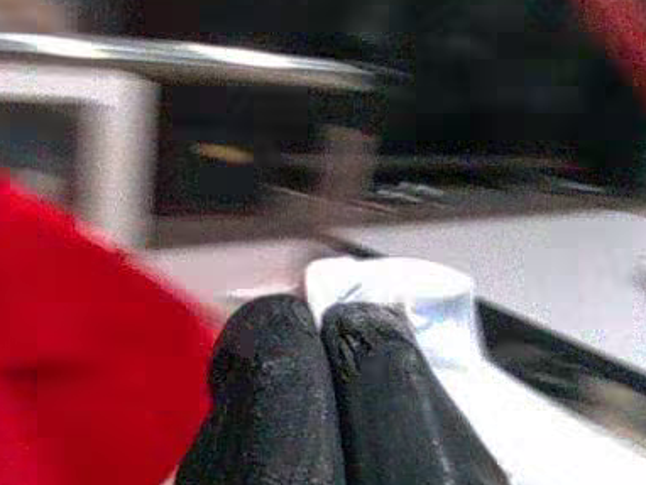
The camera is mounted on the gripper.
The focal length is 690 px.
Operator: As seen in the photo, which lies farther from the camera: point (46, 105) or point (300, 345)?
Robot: The farther one is point (46, 105).
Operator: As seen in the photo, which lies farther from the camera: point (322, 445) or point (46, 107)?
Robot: The farther one is point (46, 107).
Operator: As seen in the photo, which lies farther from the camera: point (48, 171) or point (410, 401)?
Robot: The farther one is point (48, 171).
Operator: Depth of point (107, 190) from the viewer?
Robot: Looks like 94.9 centimetres.
